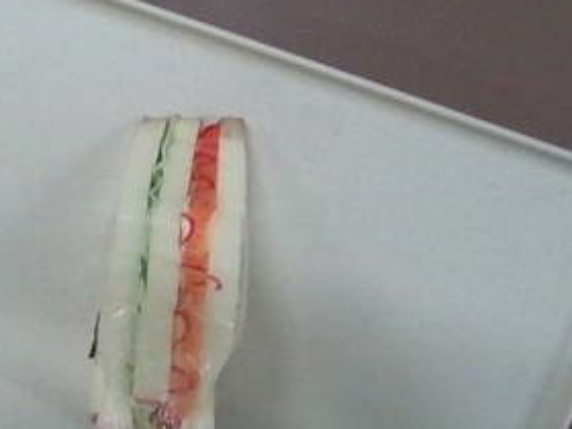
### How far does the point at (x=307, y=348) sit from the point at (x=556, y=323) (mm)?
114

### Camera distance of the point at (x=307, y=348) (mm)?
368

### what is distance between the point at (x=385, y=115) and the point at (x=193, y=123)
Give it in mm.
84

### Need depth of the point at (x=556, y=323) from the camera. Give it in mm.
378

### Give the depth of the point at (x=444, y=27) relative to the camera. Give it in mm.
356

### Tell me the distance from the viewpoint to the point at (x=336, y=329). Give it in mm.
368

### Measure the straight-line distance from the point at (x=270, y=305) to the point at (x=444, y=27). Give it in mm.
144

### how far away is the point at (x=270, y=305) from the camera in this shot
Give it in mm.
364

